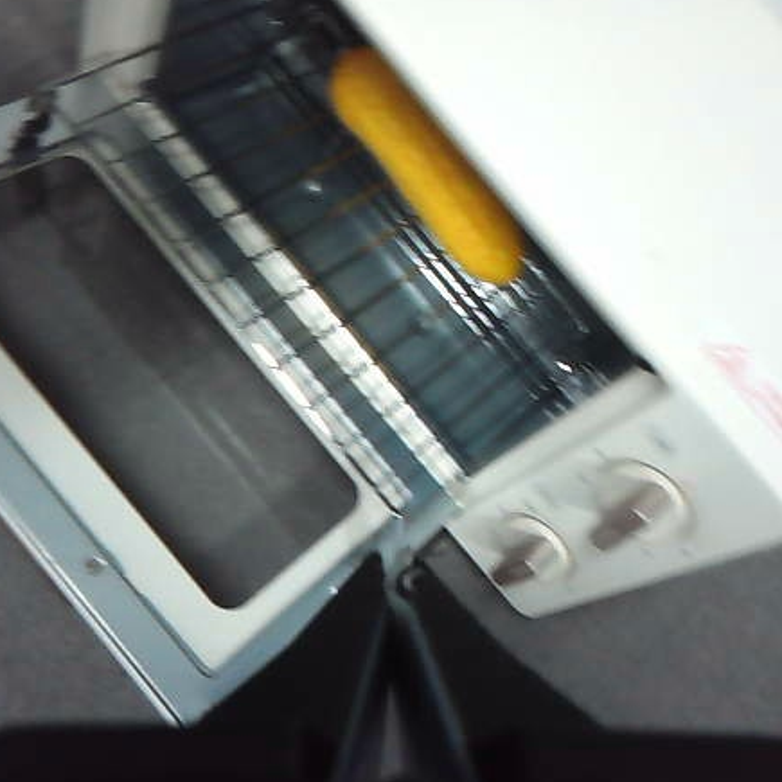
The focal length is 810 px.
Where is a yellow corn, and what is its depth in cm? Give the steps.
Position in the image: (423, 162)
Endpoints: (338, 58), (515, 278)
Size in pixels = sqrt((515 - 338)**2 + (278 - 58)**2) = 282 px
Real size ~ 13.2 cm
Depth = focal length * real size / size in pixels = 810 * 13.2 / 282 = 37.9 cm
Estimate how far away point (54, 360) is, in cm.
39.4
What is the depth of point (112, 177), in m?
0.44
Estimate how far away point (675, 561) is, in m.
0.31
